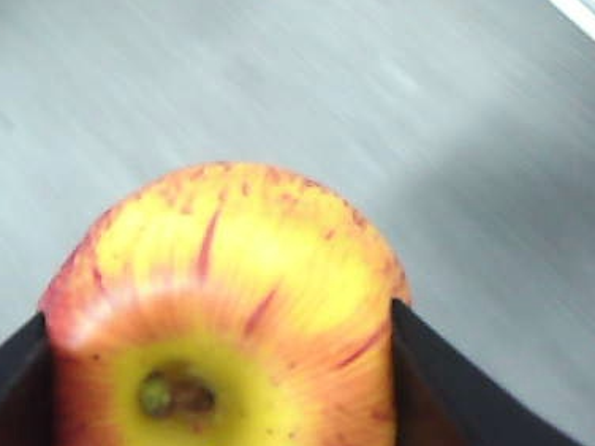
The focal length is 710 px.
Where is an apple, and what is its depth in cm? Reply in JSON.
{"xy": [219, 310], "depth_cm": 9.2}
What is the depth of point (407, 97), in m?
0.31
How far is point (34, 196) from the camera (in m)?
0.33
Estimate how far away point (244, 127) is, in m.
0.32
